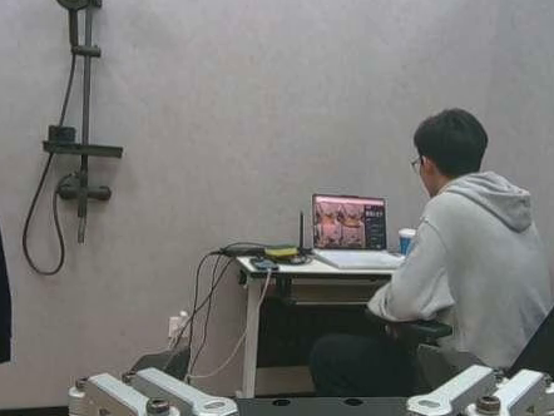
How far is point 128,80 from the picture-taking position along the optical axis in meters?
1.999

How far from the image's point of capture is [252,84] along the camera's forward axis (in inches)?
83.82

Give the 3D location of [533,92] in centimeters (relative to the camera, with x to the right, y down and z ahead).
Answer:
(111.1, -50.0, 215.8)

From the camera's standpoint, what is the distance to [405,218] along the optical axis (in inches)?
92.86

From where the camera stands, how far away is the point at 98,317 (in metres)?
2.020

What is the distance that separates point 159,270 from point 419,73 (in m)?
1.475

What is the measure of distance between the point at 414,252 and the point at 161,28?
4.567ft

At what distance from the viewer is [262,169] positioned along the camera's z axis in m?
2.164

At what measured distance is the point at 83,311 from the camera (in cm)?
200.3

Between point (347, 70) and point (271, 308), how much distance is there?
43.36 inches

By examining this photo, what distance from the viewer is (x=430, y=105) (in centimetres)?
233.9

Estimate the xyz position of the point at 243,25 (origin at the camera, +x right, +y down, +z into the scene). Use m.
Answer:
(-0.137, -0.754, 2.104)

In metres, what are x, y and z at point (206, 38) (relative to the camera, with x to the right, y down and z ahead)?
(-0.288, -0.690, 2.067)

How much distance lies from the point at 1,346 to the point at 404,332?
918mm

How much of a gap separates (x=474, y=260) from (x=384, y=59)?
1328 mm

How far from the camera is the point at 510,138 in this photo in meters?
2.266

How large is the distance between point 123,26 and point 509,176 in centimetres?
176.0

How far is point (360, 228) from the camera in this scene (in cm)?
208.6
